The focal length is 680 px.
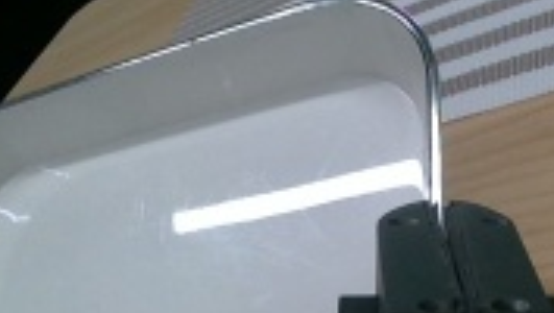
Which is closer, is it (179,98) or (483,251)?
(483,251)

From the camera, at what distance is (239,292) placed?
161 millimetres

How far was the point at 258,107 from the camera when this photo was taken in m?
0.189

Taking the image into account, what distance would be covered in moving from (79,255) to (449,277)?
5.26 inches

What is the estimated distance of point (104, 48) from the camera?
0.532m

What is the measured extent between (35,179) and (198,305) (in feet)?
0.251

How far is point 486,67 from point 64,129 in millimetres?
143

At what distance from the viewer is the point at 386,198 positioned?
153 millimetres

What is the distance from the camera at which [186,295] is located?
16.8cm

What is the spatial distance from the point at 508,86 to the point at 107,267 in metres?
0.141

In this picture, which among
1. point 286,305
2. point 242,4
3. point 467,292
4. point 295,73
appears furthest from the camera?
point 242,4

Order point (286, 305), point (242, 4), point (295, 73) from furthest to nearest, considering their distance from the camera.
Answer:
point (242, 4)
point (295, 73)
point (286, 305)

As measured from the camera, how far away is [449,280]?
8.0 cm

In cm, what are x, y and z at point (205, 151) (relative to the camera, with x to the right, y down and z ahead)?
(-1.9, -0.1, 19.1)

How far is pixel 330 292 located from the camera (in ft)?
0.473

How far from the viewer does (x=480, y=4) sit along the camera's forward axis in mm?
276

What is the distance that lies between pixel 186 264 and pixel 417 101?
70mm

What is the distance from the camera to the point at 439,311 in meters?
0.073

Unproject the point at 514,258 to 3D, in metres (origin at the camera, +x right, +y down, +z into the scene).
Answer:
(0.030, 0.013, 0.083)

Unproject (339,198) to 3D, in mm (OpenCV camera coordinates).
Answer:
(15, 10, 161)

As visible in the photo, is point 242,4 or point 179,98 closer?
point 179,98

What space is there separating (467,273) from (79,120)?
0.488ft

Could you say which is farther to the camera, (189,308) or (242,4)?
(242,4)
